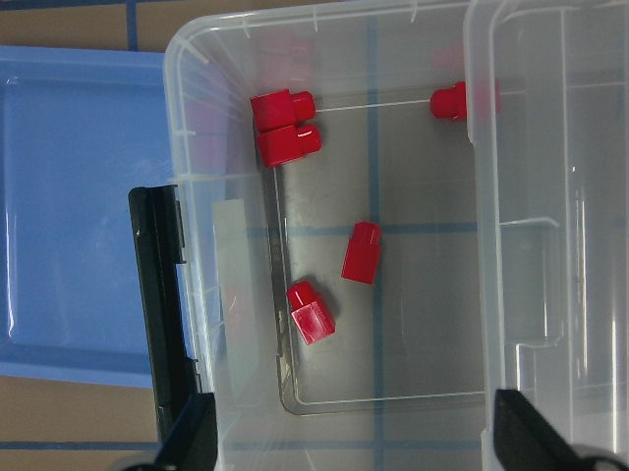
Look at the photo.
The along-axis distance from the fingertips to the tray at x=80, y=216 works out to 0.322 meters.
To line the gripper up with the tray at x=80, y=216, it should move 0.263 meters to the left and 0.043 meters up.
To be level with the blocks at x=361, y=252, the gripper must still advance 0.272 meters.
